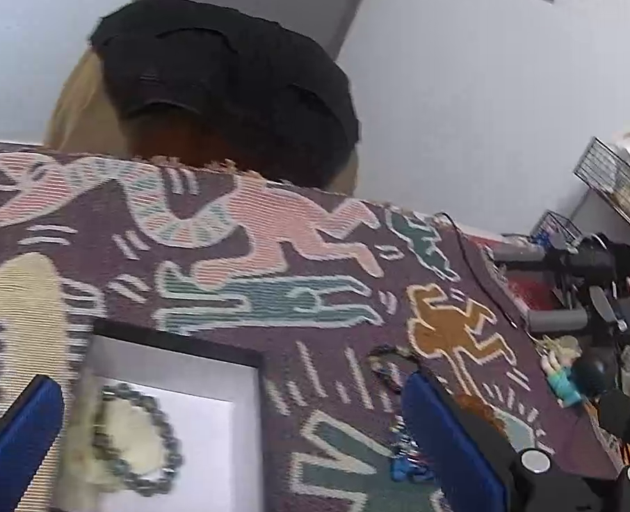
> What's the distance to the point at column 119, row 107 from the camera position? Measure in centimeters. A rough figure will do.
approx. 51 centimeters
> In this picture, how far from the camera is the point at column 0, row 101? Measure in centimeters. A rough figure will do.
approx. 126 centimeters
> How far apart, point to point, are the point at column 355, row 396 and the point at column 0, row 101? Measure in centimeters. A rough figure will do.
approx. 172 centimeters
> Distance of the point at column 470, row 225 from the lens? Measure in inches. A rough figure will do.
approx. 48 inches
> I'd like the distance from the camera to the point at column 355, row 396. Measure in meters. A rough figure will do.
approx. 0.34 meters
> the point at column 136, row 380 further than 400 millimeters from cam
no
